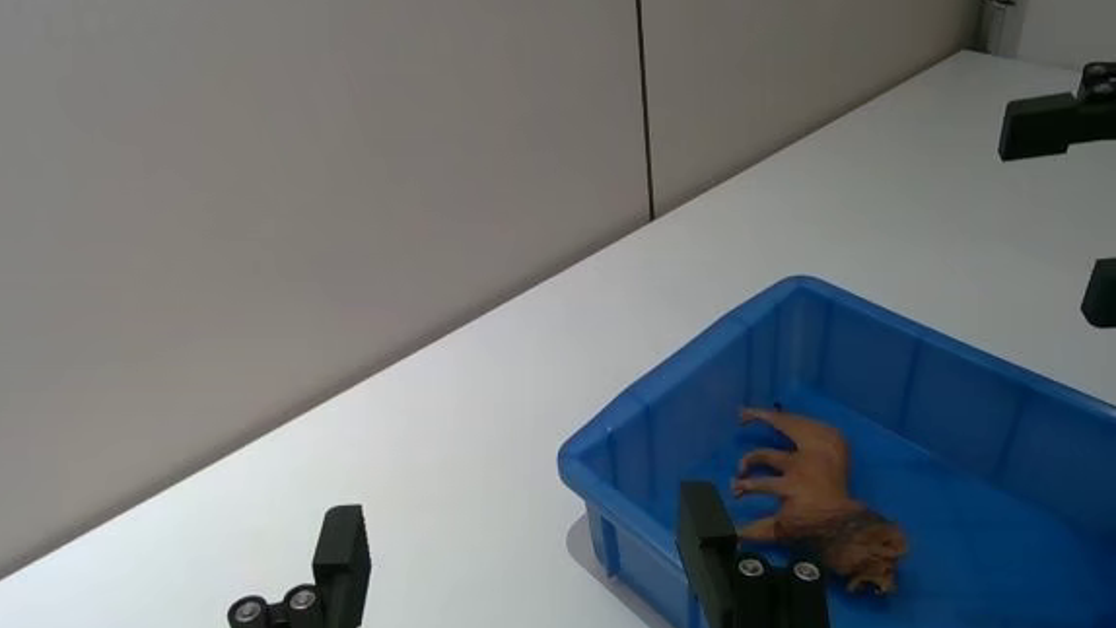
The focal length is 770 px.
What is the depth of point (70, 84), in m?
0.337
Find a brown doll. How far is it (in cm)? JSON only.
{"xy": [858, 545], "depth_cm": 30.7}
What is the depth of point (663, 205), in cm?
60.2
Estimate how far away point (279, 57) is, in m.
0.387
